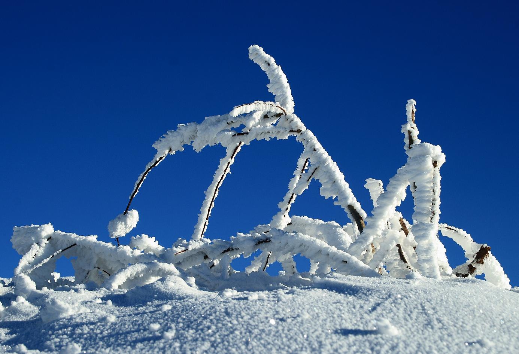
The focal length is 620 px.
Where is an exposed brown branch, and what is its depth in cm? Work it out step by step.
Pixel: (218, 187)
Endpoints: (200, 237), (240, 141)
Size in pixels = sqrt((240 - 200)**2 + (237 - 141)**2) = 104 px
Physical size ~ 16.0 cm
Distance from the camera = focal length * physical size / size in pixels = 620 * 16.0 / 104 = 95.4 cm
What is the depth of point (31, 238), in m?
0.92
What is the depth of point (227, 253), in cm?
86.0
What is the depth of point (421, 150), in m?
0.82
